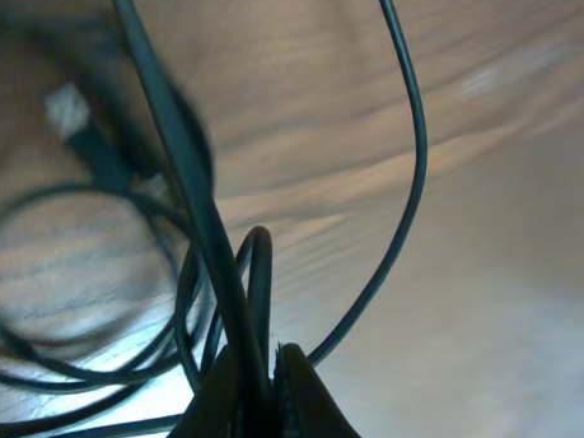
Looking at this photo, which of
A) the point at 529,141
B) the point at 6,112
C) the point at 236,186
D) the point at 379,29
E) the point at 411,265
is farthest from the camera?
the point at 529,141

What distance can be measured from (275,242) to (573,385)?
0.802 ft

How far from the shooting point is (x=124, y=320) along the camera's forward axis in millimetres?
156

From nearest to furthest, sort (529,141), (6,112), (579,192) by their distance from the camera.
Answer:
(6,112) → (529,141) → (579,192)

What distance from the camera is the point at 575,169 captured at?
26.4cm

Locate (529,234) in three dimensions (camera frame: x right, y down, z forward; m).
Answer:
(0.139, 0.009, 0.252)

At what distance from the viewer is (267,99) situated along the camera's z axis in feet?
0.565

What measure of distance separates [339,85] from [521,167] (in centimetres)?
12.6

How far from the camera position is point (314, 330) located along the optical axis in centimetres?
19.5

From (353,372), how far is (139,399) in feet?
0.336

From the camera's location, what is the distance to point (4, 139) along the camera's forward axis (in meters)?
0.132

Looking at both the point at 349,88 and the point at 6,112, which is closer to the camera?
the point at 6,112

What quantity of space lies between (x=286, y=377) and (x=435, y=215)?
0.542 feet

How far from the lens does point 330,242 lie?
193mm

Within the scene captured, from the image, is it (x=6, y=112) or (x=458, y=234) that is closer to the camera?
(x=6, y=112)

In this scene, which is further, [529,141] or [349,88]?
[529,141]

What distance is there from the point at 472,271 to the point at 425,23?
0.132 meters

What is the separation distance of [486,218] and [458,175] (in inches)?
1.28

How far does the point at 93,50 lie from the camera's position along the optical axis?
14.1 centimetres

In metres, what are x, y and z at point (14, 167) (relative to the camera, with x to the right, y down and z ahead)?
(-0.095, -0.018, 0.134)

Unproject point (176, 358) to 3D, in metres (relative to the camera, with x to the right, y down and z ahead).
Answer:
(-0.048, 0.057, 0.166)

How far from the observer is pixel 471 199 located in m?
0.229

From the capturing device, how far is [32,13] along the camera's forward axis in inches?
5.20
